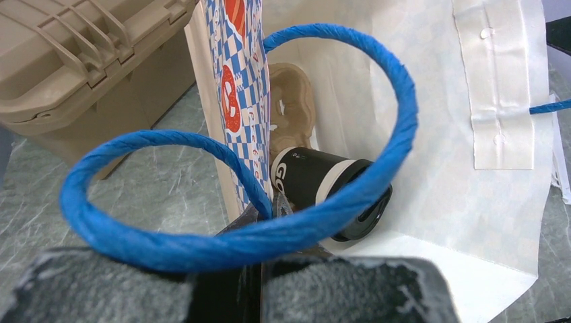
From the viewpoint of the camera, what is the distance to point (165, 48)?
14.80 inches

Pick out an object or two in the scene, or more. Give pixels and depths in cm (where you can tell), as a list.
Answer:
- bag (431, 155)
- brown cup carrier (293, 108): 37.5 cm
- blue handle (202, 242)

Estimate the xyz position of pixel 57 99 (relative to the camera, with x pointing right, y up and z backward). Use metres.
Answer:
(-0.194, 0.054, -0.245)

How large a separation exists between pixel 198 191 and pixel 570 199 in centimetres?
63.6

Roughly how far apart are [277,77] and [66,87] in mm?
218

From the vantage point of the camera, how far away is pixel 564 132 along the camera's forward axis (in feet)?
1.964

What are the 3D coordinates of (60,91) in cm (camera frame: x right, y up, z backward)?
(-19.3, 6.2, -24.8)

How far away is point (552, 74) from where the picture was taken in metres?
0.693

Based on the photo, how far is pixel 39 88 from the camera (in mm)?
243

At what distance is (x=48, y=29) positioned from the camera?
0.241m

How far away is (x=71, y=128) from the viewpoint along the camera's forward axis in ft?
0.972

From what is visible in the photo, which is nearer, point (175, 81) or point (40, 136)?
point (40, 136)

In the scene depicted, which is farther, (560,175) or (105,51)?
(560,175)

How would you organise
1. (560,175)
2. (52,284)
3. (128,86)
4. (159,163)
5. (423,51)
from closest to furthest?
(52,284), (423,51), (128,86), (159,163), (560,175)

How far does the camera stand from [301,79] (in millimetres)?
359

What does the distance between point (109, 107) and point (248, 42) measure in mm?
276

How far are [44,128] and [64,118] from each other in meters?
0.019

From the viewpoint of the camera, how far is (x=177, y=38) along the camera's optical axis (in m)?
0.386
